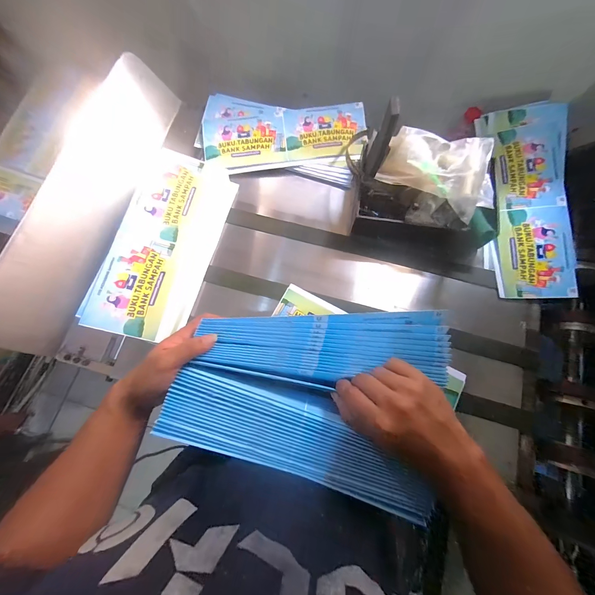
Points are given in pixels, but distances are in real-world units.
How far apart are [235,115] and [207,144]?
3.26 inches

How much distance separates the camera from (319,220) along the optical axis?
1.660 feet

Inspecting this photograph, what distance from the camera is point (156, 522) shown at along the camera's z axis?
21.3cm

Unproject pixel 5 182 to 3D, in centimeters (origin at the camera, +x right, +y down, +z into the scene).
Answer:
(-73.9, -29.1, 71.1)

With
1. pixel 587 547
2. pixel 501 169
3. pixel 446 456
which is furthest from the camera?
pixel 501 169

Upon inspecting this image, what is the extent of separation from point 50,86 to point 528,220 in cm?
115.5

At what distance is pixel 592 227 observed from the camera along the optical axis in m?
0.467

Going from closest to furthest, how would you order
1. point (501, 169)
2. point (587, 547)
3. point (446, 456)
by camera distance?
point (446, 456) → point (587, 547) → point (501, 169)

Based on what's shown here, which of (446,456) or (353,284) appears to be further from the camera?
(353,284)

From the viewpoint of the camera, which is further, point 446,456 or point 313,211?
point 313,211

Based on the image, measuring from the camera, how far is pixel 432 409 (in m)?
0.267

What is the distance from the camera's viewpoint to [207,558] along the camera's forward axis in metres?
0.193

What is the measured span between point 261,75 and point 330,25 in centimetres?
18.4

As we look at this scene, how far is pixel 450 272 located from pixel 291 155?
35.9 centimetres

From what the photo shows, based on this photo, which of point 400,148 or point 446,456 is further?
point 400,148

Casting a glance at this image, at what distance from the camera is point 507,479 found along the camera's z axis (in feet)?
1.321

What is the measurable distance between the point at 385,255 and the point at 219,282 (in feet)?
0.982

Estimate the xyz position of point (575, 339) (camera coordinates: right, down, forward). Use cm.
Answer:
(45.0, 6.8, 45.5)

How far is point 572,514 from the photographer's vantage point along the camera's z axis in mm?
403

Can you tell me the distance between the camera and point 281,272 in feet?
1.670

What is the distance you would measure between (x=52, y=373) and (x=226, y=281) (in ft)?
4.390

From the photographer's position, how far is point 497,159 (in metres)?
0.502

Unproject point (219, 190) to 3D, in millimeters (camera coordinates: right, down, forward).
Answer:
(-138, -190, 498)
